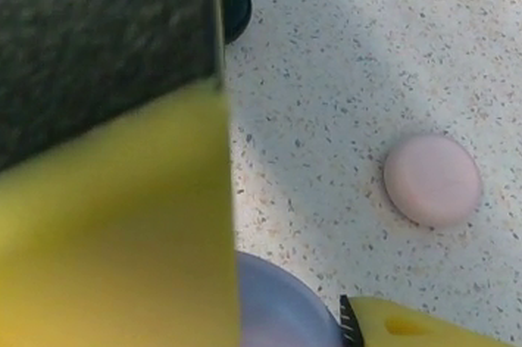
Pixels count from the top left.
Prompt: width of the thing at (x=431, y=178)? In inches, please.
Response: 1.9

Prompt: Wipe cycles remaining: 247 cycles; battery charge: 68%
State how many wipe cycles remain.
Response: There are 247 wipe cycles remaining.

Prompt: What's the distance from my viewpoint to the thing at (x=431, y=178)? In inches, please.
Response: 11.4

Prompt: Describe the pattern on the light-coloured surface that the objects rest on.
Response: Small dark and tan speckles

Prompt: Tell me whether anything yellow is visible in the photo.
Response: Yes

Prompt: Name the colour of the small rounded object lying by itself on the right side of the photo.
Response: Pale pink

